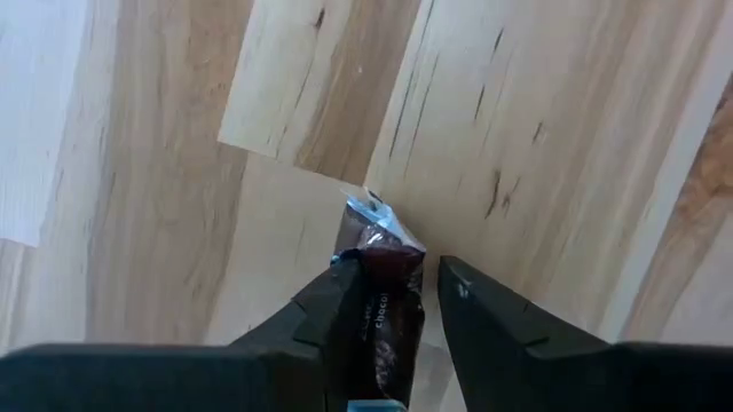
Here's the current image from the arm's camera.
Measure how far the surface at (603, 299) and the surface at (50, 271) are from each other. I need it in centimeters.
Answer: 15.5
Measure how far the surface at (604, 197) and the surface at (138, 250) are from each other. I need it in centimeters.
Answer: 12.6
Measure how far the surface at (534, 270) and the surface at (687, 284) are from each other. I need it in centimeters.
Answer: 4.1
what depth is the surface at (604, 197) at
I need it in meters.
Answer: 0.095
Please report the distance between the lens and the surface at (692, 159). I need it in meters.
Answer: 0.092
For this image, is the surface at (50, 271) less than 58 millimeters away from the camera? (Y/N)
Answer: N
